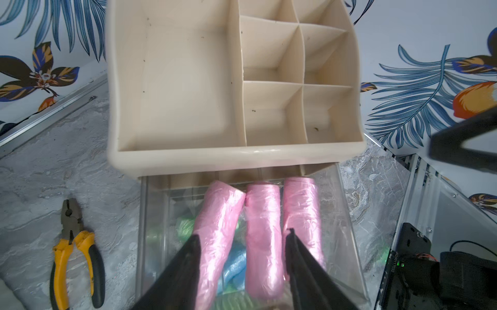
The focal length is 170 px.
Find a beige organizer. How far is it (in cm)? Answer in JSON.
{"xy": [207, 105], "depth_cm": 16.0}
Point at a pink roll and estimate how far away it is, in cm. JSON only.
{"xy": [216, 220], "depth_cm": 16.1}
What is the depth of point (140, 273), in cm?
11.8
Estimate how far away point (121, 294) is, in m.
0.273
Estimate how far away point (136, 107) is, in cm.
13.9
